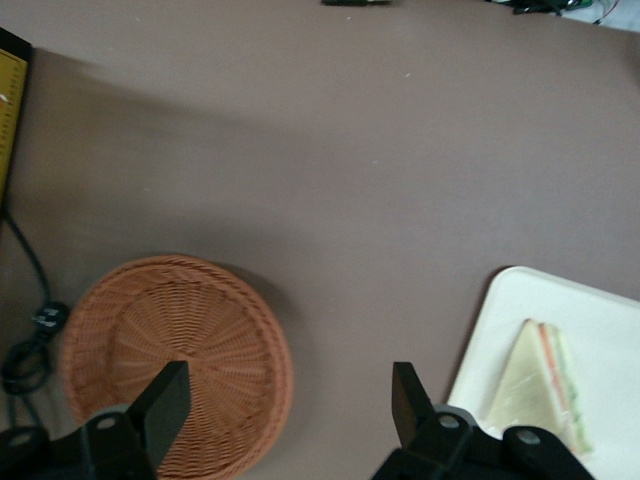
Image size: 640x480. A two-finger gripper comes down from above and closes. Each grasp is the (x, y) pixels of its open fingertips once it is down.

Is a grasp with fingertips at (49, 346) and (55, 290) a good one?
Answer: Yes

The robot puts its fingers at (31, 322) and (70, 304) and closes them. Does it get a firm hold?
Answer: Yes

